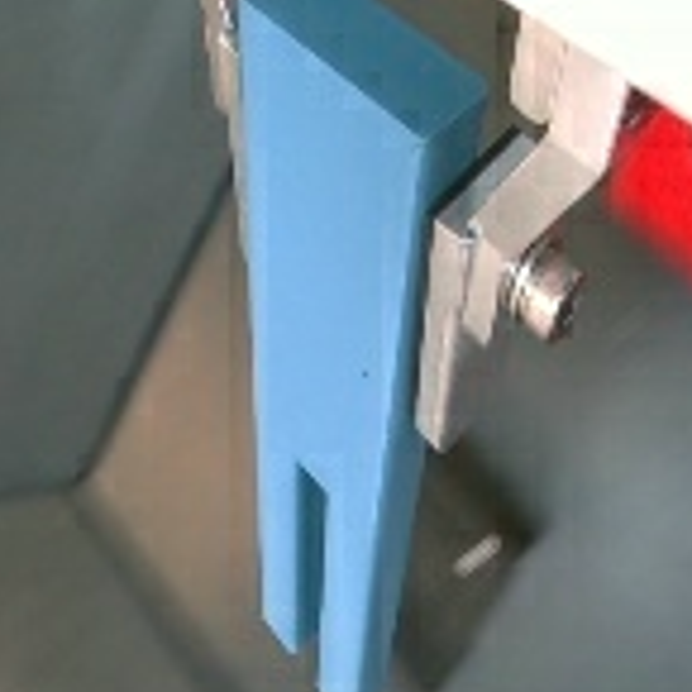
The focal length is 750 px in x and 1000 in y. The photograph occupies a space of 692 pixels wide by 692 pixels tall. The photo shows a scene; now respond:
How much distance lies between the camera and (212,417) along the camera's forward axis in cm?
54.9

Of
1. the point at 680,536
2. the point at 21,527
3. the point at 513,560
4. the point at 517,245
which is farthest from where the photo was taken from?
the point at 21,527

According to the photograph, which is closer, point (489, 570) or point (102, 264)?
point (489, 570)

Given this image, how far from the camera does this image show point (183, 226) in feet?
1.789

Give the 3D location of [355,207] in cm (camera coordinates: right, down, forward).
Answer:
(0.1, -1.6, 11.9)

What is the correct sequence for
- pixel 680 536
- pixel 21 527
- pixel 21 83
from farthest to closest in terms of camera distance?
pixel 21 527, pixel 21 83, pixel 680 536

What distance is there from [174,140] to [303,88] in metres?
0.429

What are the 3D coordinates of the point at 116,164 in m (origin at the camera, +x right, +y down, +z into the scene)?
(-0.158, -0.093, 0.522)

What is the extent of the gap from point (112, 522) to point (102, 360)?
0.100m

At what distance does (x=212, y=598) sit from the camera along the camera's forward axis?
54.7cm

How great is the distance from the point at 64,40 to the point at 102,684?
1.101 feet

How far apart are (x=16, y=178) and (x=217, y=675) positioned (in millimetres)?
300

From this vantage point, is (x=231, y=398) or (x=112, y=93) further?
(x=231, y=398)

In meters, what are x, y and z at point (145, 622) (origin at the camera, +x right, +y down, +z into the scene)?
(-0.153, 0.159, 0.552)

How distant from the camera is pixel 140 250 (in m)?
0.544

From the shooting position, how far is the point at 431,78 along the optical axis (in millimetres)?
108

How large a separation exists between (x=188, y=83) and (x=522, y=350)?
25.9cm

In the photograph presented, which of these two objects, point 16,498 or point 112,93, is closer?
point 112,93

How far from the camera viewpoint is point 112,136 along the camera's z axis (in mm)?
515

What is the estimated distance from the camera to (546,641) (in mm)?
448

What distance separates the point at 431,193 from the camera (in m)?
0.110

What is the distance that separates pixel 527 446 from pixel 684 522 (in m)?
0.094

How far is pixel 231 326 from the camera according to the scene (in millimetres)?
542
